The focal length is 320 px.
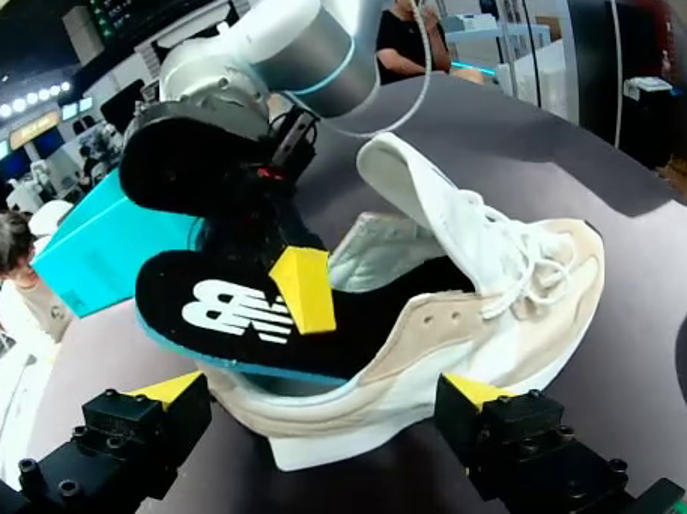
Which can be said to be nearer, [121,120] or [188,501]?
[188,501]

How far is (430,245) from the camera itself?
7.16 inches

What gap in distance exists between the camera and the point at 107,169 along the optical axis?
426.6cm

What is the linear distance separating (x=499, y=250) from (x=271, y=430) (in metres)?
0.146

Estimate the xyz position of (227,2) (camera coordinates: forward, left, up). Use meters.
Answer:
(4.300, 2.106, 4.864)

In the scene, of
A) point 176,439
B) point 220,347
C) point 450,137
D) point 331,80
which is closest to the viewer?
point 176,439

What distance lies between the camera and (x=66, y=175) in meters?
3.986

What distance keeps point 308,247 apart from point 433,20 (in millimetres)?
1527

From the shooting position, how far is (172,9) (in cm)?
398.5

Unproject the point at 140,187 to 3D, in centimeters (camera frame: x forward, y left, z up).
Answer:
(15.7, 11.9, 4.2)

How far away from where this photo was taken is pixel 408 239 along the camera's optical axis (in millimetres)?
178

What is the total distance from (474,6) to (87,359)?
477.2 centimetres

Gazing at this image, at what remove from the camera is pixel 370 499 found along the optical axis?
0.508 feet

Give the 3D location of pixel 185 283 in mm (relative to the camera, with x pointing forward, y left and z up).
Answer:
(120, 65, -11)

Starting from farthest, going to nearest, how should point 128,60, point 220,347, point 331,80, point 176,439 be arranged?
1. point 128,60
2. point 331,80
3. point 220,347
4. point 176,439

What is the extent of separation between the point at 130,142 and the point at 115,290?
36.4cm

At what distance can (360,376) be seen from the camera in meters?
0.128

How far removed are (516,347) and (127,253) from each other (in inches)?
17.49

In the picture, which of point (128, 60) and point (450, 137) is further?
point (128, 60)

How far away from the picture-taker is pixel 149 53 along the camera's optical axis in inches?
171.63

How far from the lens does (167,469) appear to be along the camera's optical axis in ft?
0.207

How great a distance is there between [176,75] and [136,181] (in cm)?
14.4

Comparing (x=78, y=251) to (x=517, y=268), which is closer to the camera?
(x=517, y=268)
